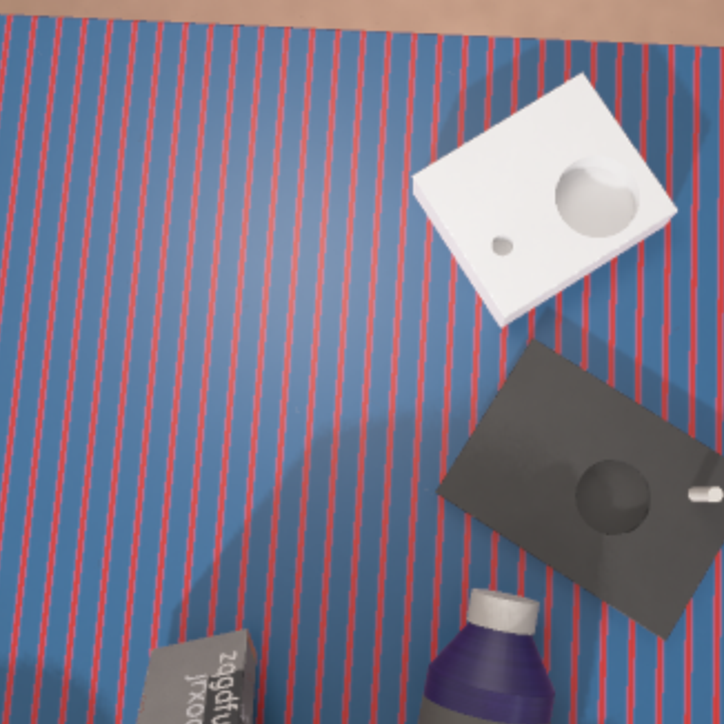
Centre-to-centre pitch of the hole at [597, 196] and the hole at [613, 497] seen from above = 139 mm
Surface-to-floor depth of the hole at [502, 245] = 8 mm
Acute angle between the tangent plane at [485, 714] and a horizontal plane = 5°
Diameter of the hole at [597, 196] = 40 mm
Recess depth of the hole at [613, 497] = 7 mm
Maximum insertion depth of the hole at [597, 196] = 15 mm
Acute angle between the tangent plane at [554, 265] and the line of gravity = 90°
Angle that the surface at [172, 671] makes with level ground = 56°
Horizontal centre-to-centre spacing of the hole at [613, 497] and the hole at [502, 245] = 126 mm
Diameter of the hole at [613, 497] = 35 mm
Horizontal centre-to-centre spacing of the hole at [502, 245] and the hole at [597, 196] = 50 mm
